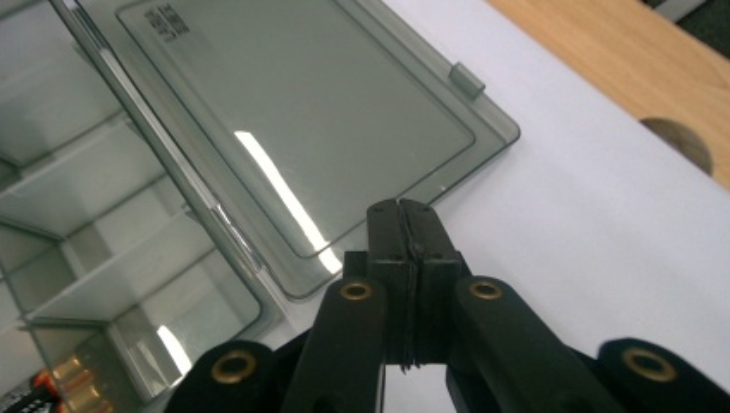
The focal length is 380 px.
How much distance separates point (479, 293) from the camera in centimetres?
7.0

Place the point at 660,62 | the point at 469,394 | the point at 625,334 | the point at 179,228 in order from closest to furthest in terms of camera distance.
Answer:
the point at 469,394 < the point at 179,228 < the point at 625,334 < the point at 660,62

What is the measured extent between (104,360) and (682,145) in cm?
30.7

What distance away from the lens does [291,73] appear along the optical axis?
208 millimetres

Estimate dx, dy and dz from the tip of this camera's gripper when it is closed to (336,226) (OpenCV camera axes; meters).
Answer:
(-0.022, 0.003, 0.065)

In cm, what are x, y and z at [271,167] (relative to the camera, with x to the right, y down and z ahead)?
(-4.6, -1.9, 18.6)

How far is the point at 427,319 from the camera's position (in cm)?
7.9

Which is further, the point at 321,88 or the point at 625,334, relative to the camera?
the point at 321,88

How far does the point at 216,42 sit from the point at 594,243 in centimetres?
22.4

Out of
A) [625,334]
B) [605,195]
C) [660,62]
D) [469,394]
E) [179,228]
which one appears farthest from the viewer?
[660,62]

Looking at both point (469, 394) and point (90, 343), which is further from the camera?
point (90, 343)

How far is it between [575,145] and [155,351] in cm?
22.1

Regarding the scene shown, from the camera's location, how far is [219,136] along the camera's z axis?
191 mm

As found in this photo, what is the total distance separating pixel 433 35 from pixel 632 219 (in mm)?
144

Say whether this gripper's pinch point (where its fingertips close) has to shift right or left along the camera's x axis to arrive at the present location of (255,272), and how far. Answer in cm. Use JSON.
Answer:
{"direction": "left", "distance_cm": 4.6}

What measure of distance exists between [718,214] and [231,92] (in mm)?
252

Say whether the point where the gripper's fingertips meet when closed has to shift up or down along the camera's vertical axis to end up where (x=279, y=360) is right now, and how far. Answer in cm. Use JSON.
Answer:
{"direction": "down", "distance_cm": 1.8}

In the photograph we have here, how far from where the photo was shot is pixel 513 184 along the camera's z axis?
185 mm

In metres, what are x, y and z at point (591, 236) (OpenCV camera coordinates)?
(0.108, 0.014, 0.176)

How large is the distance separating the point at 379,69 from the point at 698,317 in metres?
0.193

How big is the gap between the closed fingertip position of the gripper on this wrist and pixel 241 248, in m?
0.056

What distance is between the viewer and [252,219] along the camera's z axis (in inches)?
6.96

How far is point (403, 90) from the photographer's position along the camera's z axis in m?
0.204

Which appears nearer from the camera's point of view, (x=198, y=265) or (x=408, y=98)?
(x=198, y=265)

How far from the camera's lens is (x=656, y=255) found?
0.173 meters

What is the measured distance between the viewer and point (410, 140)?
19.4 cm

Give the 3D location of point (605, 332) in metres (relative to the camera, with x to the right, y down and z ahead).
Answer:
(0.105, 0.055, 0.162)
